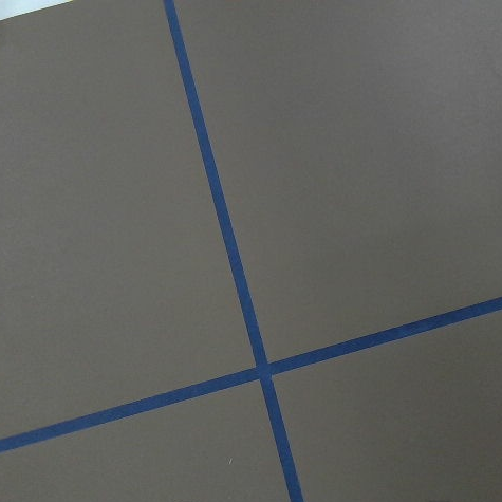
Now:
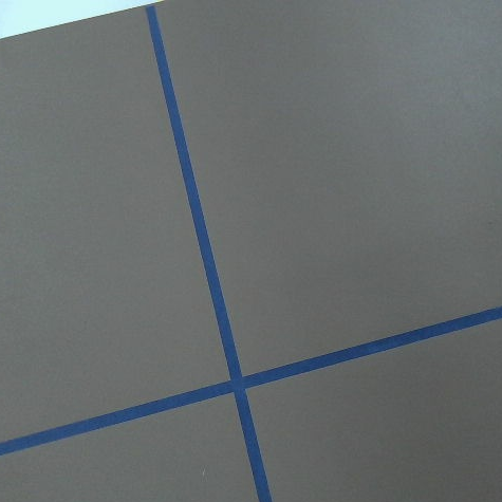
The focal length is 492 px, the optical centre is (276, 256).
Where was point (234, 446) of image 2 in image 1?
[261, 434]
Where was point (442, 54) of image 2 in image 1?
[470, 22]
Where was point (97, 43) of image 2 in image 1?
[109, 20]
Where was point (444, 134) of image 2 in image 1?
[474, 107]
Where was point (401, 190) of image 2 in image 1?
[429, 167]
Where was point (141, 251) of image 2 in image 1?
[160, 235]
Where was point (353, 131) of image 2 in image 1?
[378, 106]
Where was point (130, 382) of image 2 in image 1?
[153, 369]
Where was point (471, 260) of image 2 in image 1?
out of view
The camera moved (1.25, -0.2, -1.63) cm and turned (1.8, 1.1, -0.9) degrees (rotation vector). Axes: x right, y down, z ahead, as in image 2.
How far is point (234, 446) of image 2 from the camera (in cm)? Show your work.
Same point in image 1: (261, 434)
Lens distortion: small
With the camera's turn undone = (261, 434) rotated by (-1.8, -1.1, 0.9) degrees = (248, 452)
Disparity in x = 248 − 234 = 14 px
Pixels from centre = 248 − 276 = -28 px
Depth = (focal length × move right − pixels from centre × move ahead) ÷ disparity = (492 × 1.25 − (-28) × (-1.63)) ÷ 14 = (615 − 45.64) ÷ 14 = 569.36 ÷ 14 = 40.7 cm
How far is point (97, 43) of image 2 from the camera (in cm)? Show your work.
Same point in image 1: (109, 20)
Lens distortion: small
With the camera's turn undone = (109, 20) rotated by (-1.8, -1.1, 0.9) degrees = (104, 35)
Disparity in y = 35 − 43 = -8 px, too small to triangulate
Depth by eye ≈ 50.4 cm
